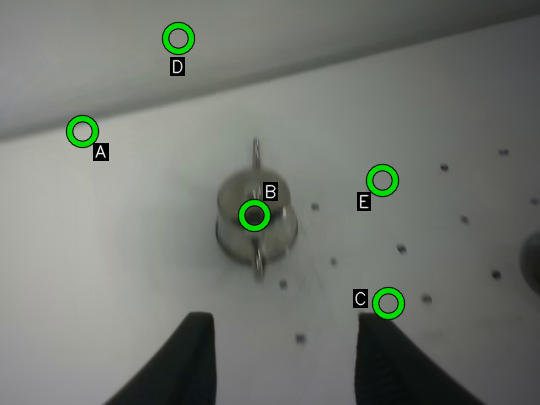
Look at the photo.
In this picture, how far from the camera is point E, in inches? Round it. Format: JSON {"answer_in": 25}
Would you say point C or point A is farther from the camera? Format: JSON {"answer": "point A"}
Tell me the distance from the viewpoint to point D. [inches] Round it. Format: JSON {"answer_in": 25}
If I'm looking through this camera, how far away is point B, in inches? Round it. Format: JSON {"answer_in": 19}
